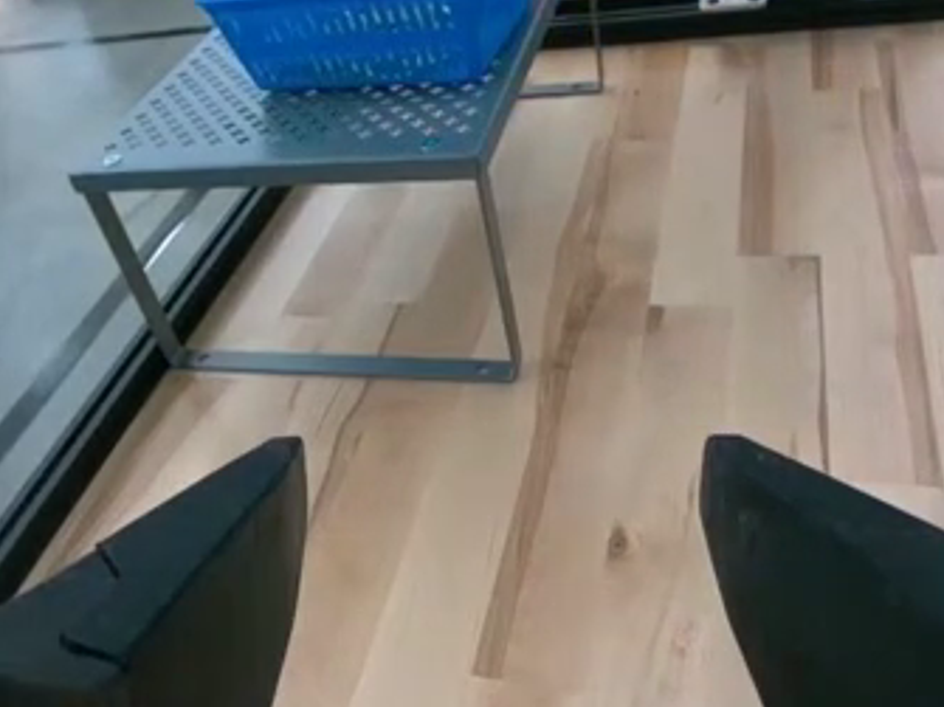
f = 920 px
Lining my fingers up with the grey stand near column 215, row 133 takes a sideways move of twelve centimetres left.
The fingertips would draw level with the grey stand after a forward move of thirty-six centimetres.
